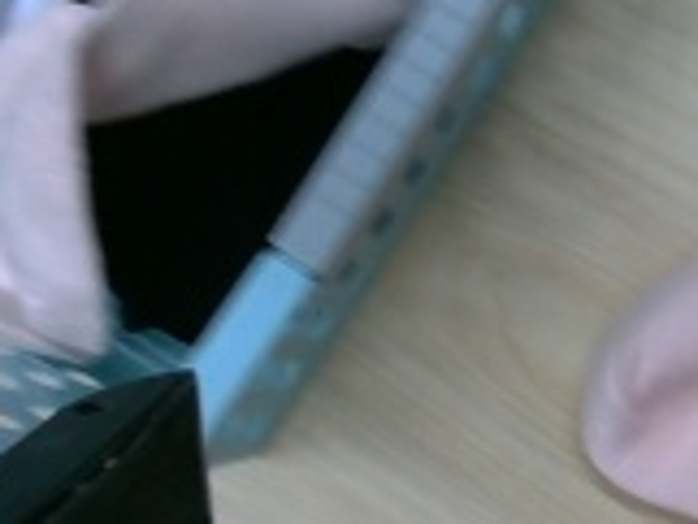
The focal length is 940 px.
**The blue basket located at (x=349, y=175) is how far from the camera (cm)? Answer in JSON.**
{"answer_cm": 17.8}

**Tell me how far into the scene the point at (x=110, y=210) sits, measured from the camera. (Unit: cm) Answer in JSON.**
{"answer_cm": 25.9}

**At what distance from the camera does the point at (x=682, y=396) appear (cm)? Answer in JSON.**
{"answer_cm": 23.0}

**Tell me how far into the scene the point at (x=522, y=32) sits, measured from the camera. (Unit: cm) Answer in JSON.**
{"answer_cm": 24.7}

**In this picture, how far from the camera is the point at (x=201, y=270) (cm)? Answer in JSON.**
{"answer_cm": 25.6}

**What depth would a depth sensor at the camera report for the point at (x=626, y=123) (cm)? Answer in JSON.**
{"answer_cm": 24.6}

